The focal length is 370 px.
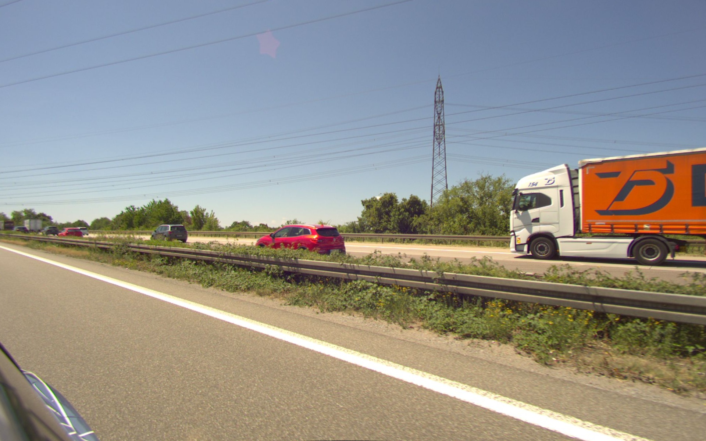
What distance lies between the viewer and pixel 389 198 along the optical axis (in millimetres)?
34134

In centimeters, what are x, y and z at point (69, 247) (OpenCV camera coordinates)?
(-1757, 176, 2320)

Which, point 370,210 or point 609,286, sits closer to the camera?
point 609,286

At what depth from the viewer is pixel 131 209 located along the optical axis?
3076 inches

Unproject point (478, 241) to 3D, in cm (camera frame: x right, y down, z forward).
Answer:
(943, 159, 2636)

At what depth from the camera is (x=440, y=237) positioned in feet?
85.5

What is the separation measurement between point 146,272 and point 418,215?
25285mm

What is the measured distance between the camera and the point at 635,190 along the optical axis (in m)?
14.2

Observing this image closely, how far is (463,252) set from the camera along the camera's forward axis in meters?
19.8

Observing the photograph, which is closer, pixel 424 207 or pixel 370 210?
pixel 424 207

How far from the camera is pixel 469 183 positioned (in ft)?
147

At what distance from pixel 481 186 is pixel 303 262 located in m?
36.5

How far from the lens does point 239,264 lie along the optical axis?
33.0ft

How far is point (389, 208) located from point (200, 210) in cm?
3902

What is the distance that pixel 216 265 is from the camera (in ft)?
36.5

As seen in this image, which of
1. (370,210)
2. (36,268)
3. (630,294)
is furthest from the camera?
(370,210)

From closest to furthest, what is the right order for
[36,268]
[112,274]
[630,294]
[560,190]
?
1. [630,294]
2. [112,274]
3. [36,268]
4. [560,190]

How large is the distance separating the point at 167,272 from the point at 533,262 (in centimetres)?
1349

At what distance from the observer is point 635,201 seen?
14178mm

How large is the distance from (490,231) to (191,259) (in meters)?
22.7

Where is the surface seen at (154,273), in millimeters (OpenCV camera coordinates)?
(-6271, 1706, 11894)

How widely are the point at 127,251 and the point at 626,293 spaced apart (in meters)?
17.6

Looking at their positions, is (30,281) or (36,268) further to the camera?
(36,268)
